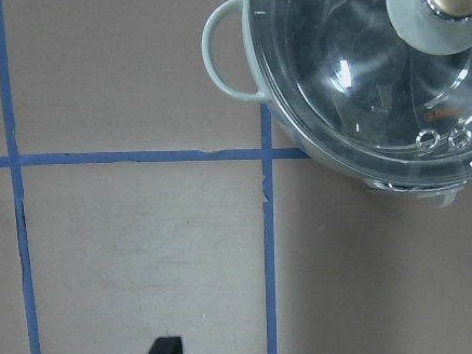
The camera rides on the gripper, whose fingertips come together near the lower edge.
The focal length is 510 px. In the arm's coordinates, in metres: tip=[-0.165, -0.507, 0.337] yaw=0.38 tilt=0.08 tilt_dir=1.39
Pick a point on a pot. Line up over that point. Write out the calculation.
Pot: pixel (349, 83)
Going straight down, the gripper lands at: (304, 220)
Offset right in the image ≈ 0.038 m
Offset up in the image ≈ 0.118 m
Image right, in the arm's axes = (cos(yaw), sin(yaw)) = (cos(0.38), sin(0.38)) = (0.929, 0.371)
Image up, in the arm's axes = (-sin(yaw), cos(yaw)) = (-0.371, 0.929)
Move = offset right × image right + offset up × image up = 0.038 × (0.929, 0.371) + 0.118 × (-0.371, 0.929) = (-0.008, 0.124) m
New position = tip + move = (-0.165, -0.507) + (-0.008, 0.124) = (-0.173, -0.383) m
Length of the move = √((-0.008)² + 0.124²) = 0.124 m
Lined up before moving (within 0.02 m)? 0.124 ≥ 0.02, so no
